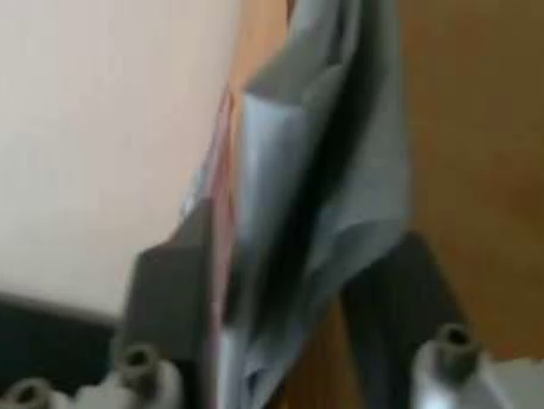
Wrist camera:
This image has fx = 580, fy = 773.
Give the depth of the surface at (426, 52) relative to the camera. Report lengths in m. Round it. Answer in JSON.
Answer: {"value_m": 0.20}
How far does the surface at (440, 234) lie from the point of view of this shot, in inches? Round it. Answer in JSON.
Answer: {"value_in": 6}
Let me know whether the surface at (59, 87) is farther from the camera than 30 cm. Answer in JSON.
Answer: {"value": true}
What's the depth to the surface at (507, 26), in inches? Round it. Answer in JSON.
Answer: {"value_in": 9}
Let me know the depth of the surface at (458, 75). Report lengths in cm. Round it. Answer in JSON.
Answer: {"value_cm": 20}
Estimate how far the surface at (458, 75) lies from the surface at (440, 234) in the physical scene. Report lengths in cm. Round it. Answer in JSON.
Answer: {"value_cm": 5}
